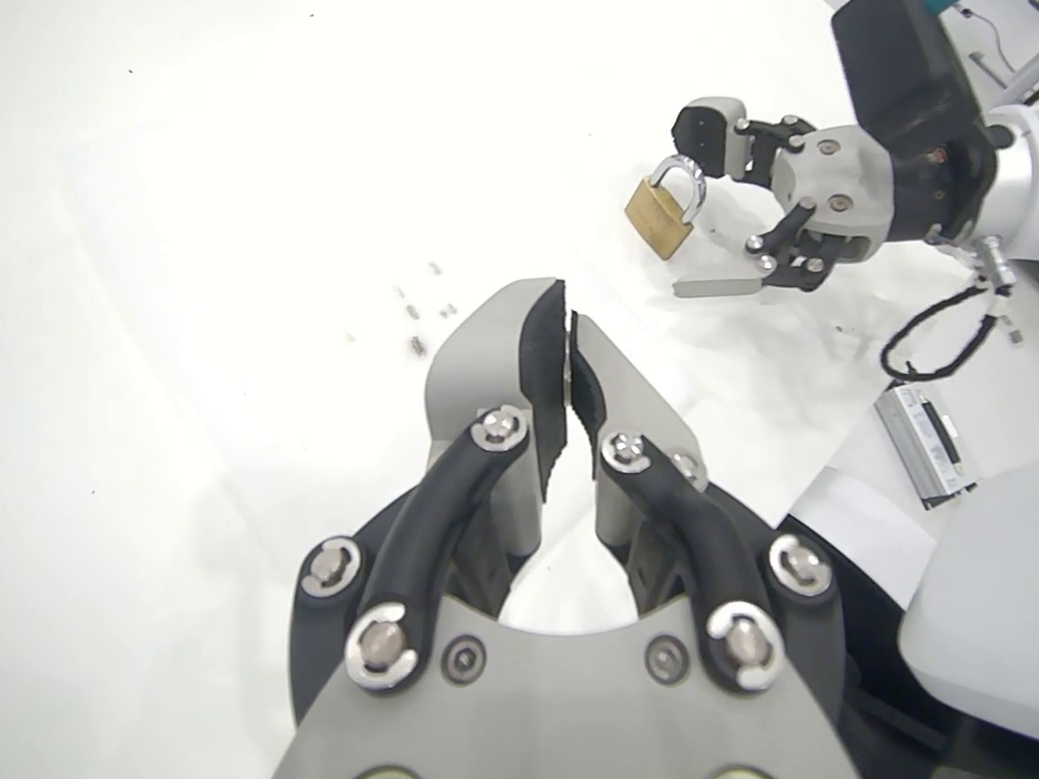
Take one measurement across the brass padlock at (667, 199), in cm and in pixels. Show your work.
True size: about 4.0 cm
Edges: (646, 178), (691, 223)
Size in the image = sqrt((691 - 646)^2 + (223 - 178)^2) = 64 px
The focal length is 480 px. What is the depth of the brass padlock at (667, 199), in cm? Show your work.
Distance = focal length * true size / size in the image = 480 * 4.0 / 64 = 30.0 cm
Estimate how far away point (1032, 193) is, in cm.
21.5
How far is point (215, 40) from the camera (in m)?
0.289
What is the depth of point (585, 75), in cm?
37.6
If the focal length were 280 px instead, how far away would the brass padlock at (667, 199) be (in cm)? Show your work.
Distance = focal length * true size / size in the image = 280 * 4.0 / 64 = 17.5 cm
